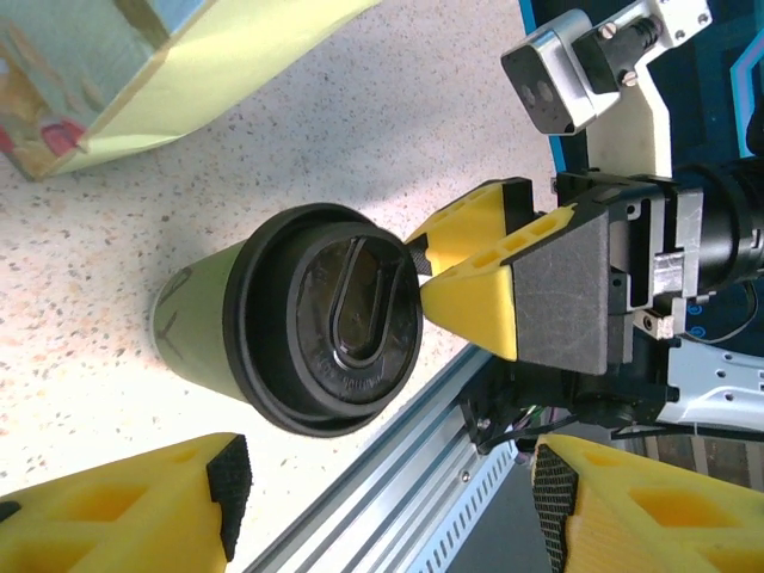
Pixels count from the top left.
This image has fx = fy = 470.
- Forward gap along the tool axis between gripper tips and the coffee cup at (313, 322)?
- 6.3 cm ahead.
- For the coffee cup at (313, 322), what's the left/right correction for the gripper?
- 2.5 cm left, approximately.
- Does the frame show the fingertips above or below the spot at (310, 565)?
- In the frame, the fingertips are above the spot at (310, 565).
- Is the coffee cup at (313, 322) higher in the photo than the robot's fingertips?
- Yes.
